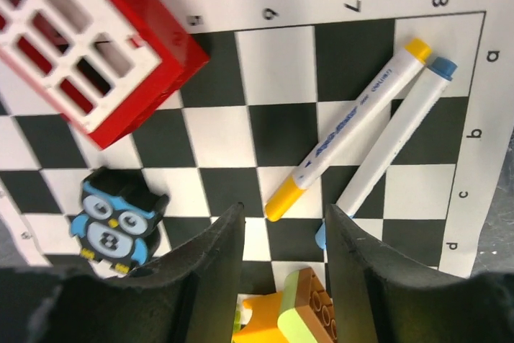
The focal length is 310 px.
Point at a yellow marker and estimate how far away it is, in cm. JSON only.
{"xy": [404, 65], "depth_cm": 14.1}
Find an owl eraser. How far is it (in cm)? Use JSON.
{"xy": [113, 228], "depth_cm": 19.8}
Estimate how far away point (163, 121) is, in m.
0.177
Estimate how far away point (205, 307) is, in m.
0.072
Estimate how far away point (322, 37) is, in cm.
14.5
